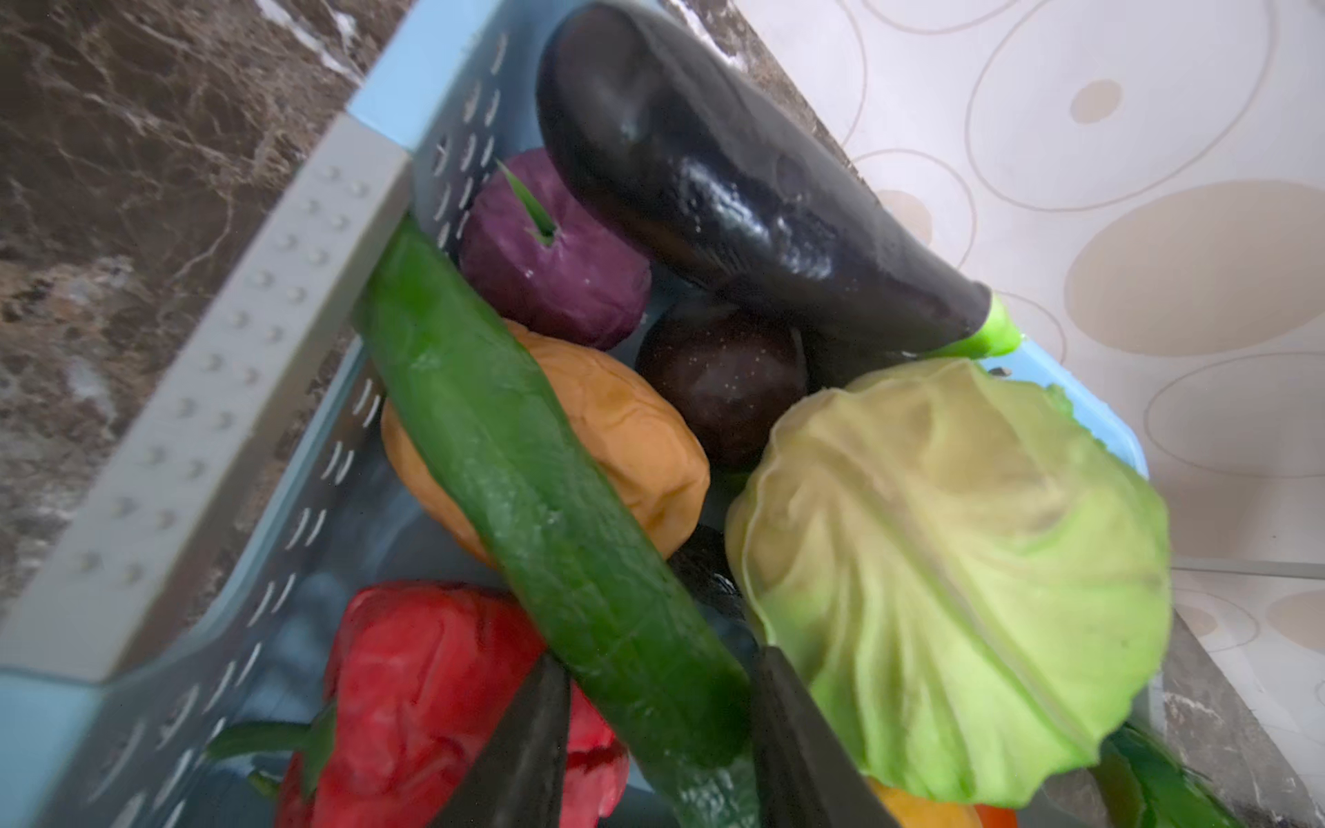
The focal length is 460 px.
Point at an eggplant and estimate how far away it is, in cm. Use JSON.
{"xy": [678, 153], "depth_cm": 8.7}
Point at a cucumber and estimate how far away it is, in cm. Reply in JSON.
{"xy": [614, 613], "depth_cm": 7.5}
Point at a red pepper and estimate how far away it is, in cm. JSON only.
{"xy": [466, 659], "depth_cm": 8.7}
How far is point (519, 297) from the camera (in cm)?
11.6
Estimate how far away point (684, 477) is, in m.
0.111
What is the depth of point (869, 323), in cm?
11.5
